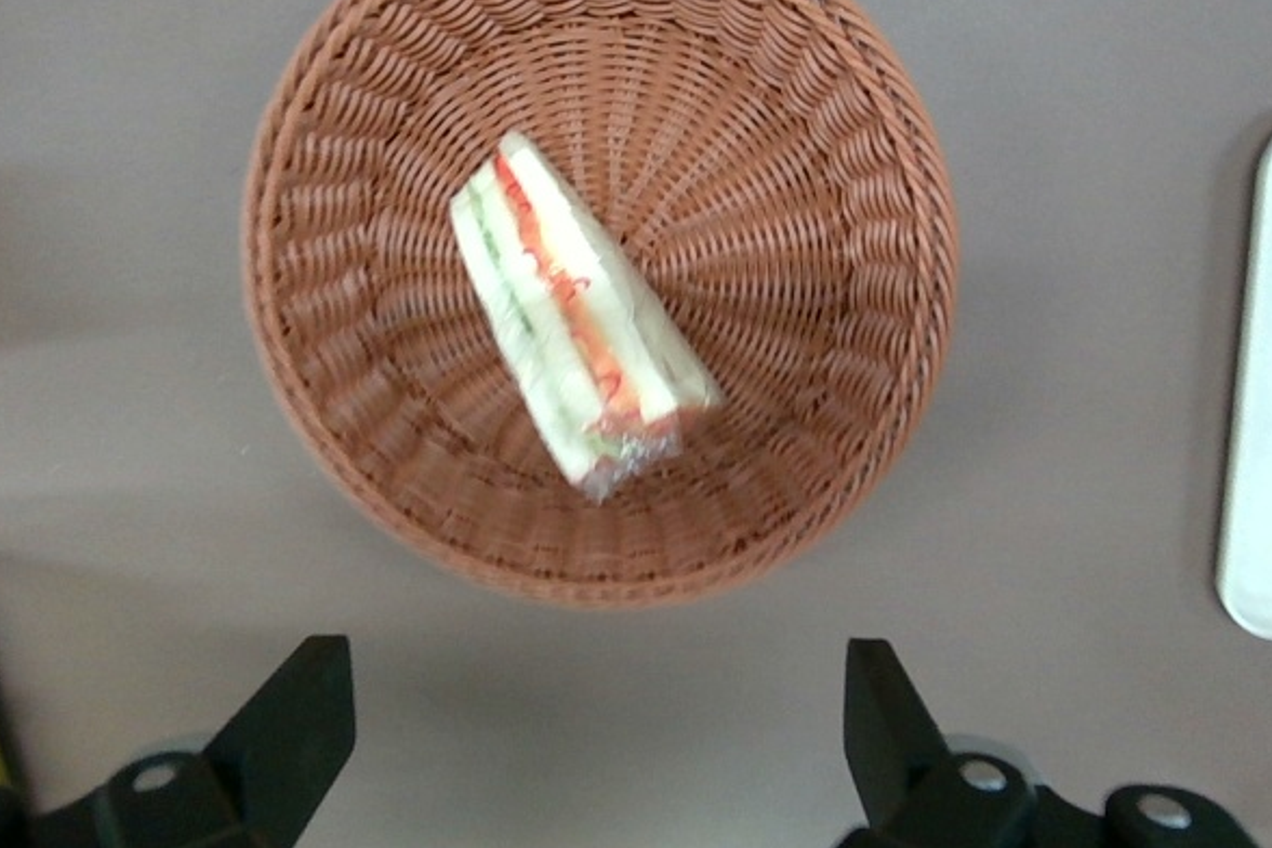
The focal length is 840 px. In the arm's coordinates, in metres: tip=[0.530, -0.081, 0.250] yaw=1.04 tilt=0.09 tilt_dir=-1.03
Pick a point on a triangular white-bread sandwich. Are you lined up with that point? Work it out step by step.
Triangular white-bread sandwich: at (611, 379)
Going straight down, the gripper lands at: (646, 442)
Offset right in the picture ≈ -0.012 m
Offset up in the picture ≈ 0.021 m
Picture right, in the arm's axes = (cos(yaw), sin(yaw)) = (cos(1.04), sin(1.04)) = (0.506, 0.862)
Picture up, in the arm's axes = (-sin(yaw), cos(yaw)) = (-0.862, 0.506)
Move = offset right × picture right + offset up × picture up = -0.012 × (0.506, 0.862) + 0.021 × (-0.862, 0.506) = (-0.024, 0.000) m
Goal = tip + move = (0.530, -0.081) + (-0.024, 0.000) = (0.506, -0.081) m
Length of the move = √((-0.024)² + 0.000²) = 0.024 m
Lined up (within 0.02 m)? 0.024 ≥ 0.02, so no
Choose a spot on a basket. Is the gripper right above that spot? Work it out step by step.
Basket: at (736, 122)
Going straight down, the gripper lands at: (646, 442)
Offset right in the picture ≈ 0.034 m
Offset up in the picture ≈ 0.110 m
Picture right, in the arm's axes = (cos(yaw), sin(yaw)) = (cos(1.04), sin(1.04)) = (0.506, 0.862)
Picture up, in the arm's axes = (-sin(yaw), cos(yaw)) = (-0.862, 0.506)
Move = offset right × picture right + offset up × picture up = 0.034 × (0.506, 0.862) + 0.110 × (-0.862, 0.506) = (-0.078, 0.085) m
Goal = tip + move = (0.530, -0.081) + (-0.078, 0.085) = (0.452, 0.004) m
Length of the move = √((-0.078)² + 0.085²) = 0.115 m
Lined up (within 0.02 m)? 0.115 ≥ 0.02, so no
